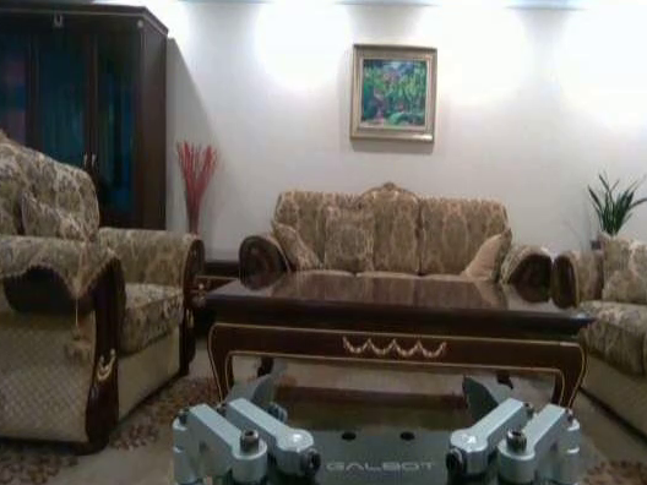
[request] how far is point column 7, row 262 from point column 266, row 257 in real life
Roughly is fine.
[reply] Best guess: 156 cm.
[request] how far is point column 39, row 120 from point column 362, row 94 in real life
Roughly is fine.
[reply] Best guess: 282 cm.
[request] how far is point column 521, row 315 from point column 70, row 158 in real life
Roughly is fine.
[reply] Best guess: 370 cm.
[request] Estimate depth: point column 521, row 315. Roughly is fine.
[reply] Point column 521, row 315 sits about 160 cm away.
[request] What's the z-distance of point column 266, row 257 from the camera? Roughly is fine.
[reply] It's 287 cm away.
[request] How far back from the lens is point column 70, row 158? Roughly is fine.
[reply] Looks like 359 cm.
